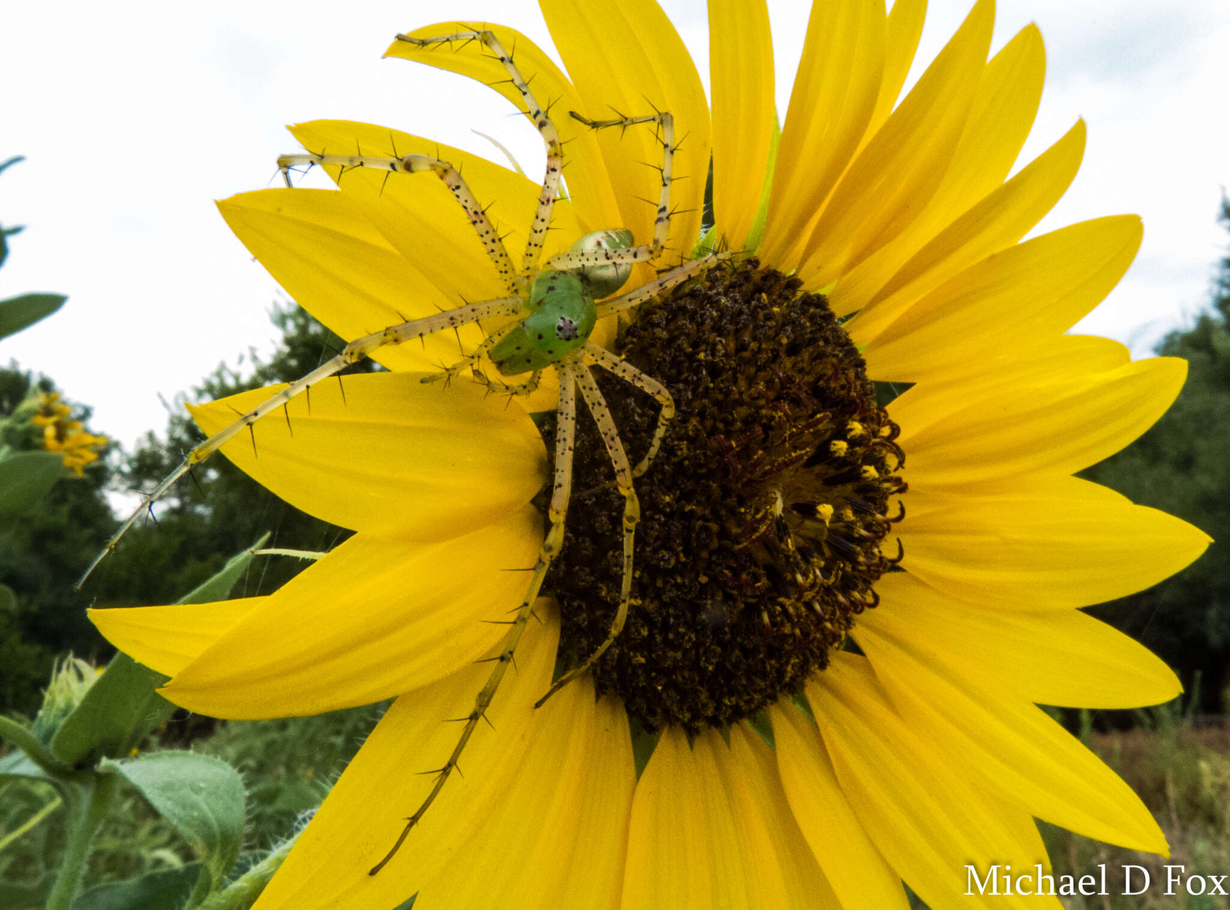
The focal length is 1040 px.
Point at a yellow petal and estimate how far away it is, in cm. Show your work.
Position in the image: (367, 625)
Edge pixels: (171, 698), (540, 540)
Apparent size = √((540 − 171)² + (698 − 540)²) = 401 px
Physical size ≈ 2.4 cm
Distance from the camera = focal length × physical size ÷ apparent size = 1040 × 2.4 ÷ 401 = 6.2 cm
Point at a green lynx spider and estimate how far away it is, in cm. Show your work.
Position in the image: (516, 351)
Edge pixels: (374, 873), (577, 117)
Apparent size = √((577 − 374)² + (873 − 117)²) = 783 px
Physical size ≈ 5.7 cm
Distance from the camera = focal length × physical size ÷ apparent size = 1040 × 5.7 ÷ 783 = 7.6 cm
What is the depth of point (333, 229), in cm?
6.6
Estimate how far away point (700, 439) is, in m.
0.078
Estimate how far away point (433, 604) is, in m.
0.066
